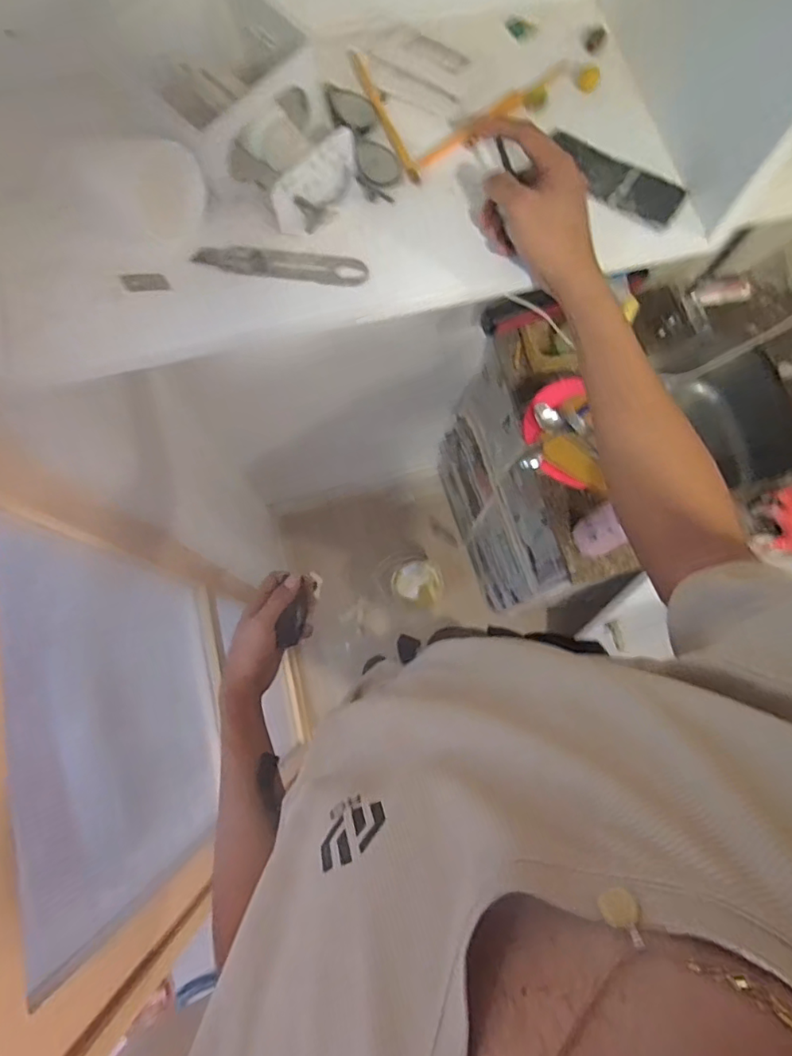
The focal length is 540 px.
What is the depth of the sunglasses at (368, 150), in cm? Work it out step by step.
Opposite edges: (331, 84), (391, 202)
Actual size ≈ 13.1 cm
Size in the image = √((391 - 331)² + (202 - 84)²) = 132 px
Depth = focal length × actual size / size in the image = 540 × 13.1 / 132 = 53.6 cm
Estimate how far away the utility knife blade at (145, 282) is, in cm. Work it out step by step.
Opposite edges: (121, 284), (169, 282)
Actual size ≈ 4.5 cm
Size in the image = √((169 - 121)² + (284 - 282)²) = 48 px
Depth = focal length × actual size / size in the image = 540 × 4.5 / 48 = 50.6 cm
